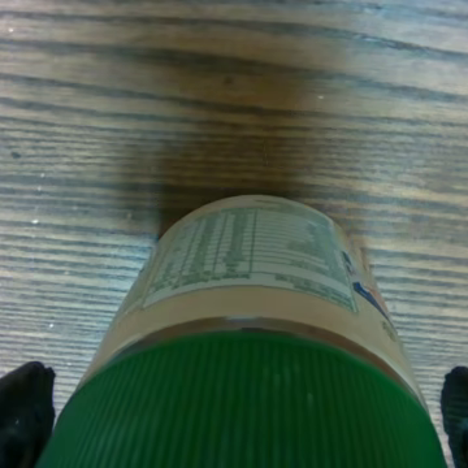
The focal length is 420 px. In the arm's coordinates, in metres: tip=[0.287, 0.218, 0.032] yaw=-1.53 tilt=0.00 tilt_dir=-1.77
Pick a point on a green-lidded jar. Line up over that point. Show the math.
Green-lidded jar: pixel (250, 375)
Where the gripper would land: (258, 291)
Offset right in the picture ≈ -0.001 m
Offset up in the picture ≈ 0.028 m, after correcting for the viewing angle (in raw pixels, the point is below the landing spot)
Picture right, in the arm's axes = (cos(yaw), sin(yaw)) = (cos(-1.53), sin(-1.53)) = (0.041, -0.999)
Picture up, in the arm's axes = (-sin(yaw), cos(yaw)) = (0.999, 0.041)
Move = offset right · picture right + offset up · picture up = -0.001 · (0.041, -0.999) + 0.028 · (0.999, 0.041) = (0.028, 0.002) m
New position = tip + move = (0.287, 0.218) + (0.028, 0.002) = (0.315, 0.220) m
Distance to move = √(0.028² + 0.002²) = 0.028 m
Lined up before moving (within 0.02 m)? 0.028 ≥ 0.02, so no
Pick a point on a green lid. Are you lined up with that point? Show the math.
Green lid: pixel (226, 398)
Where the gripper would land: (258, 291)
Offset right in the picture ≈ -0.004 m
Offset up in the picture ≈ 0.028 m, after correcting for the viewing angle (in raw pixels, the point is below the landing spot)
Picture right, in the arm's axes = (cos(yaw), sin(yaw)) = (cos(-1.53), sin(-1.53)) = (0.041, -0.999)
Picture up, in the arm's axes = (-sin(yaw), cos(yaw)) = (0.999, 0.041)
Move = offset right · picture right + offset up · picture up = -0.004 · (0.041, -0.999) + 0.028 · (0.999, 0.041) = (0.028, 0.005) m
New position = tip + move = (0.287, 0.218) + (0.028, 0.005) = (0.315, 0.223) m
Distance to move = √(0.028² + 0.005²) = 0.028 m
Lined up (within 0.02 m)? 0.028 ≥ 0.02, so no
